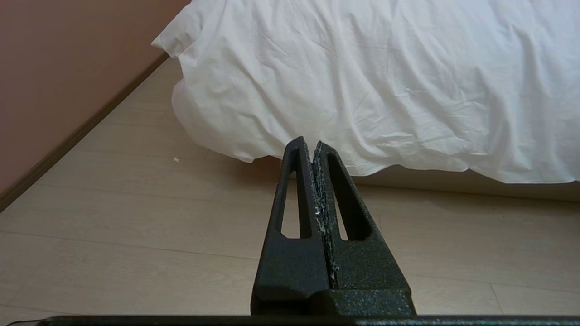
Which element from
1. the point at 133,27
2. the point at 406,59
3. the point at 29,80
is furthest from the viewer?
the point at 133,27

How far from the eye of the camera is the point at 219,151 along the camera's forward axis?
816mm

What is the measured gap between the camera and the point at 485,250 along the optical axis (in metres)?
0.833

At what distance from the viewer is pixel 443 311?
70.3cm

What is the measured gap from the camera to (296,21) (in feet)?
2.120

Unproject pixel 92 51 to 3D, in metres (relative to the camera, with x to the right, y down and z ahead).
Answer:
(-0.855, -0.483, 1.239)

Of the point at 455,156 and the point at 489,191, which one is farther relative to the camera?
the point at 489,191

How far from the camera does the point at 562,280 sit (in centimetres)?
77.0

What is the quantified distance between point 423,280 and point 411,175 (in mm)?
326

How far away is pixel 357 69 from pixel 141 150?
0.922 meters

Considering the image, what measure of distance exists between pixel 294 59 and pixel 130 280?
697 millimetres

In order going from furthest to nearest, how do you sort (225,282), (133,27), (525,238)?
(133,27) → (525,238) → (225,282)

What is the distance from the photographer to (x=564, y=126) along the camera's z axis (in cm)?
61.4

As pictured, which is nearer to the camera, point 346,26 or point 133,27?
point 346,26

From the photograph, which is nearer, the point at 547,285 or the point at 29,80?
the point at 547,285

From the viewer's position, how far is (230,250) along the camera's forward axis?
82.8 cm

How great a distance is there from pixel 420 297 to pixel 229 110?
66.7 cm

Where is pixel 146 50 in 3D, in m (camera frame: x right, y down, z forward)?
(-0.809, -0.634, 1.613)

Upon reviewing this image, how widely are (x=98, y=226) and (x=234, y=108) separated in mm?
590

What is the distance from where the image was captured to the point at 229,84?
0.682 m

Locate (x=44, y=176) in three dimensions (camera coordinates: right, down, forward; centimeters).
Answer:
(-90.1, 4.4, 105.0)

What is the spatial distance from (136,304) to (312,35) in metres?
0.765

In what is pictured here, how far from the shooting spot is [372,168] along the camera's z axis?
2.453 ft
